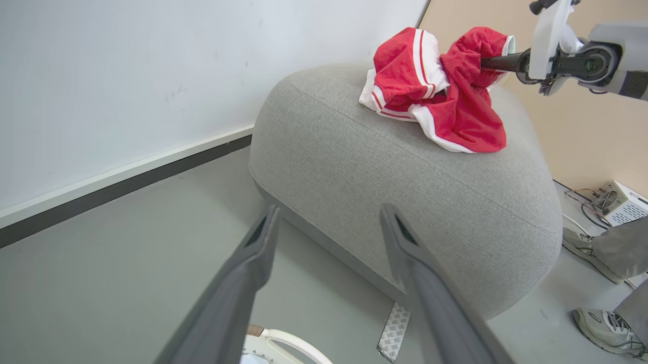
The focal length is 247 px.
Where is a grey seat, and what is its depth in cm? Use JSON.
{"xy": [385, 167], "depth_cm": 37.4}
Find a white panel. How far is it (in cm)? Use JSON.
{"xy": [433, 62], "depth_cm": 36.9}
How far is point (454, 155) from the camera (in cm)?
36.7
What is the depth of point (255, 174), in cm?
53.0
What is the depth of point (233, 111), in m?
0.665
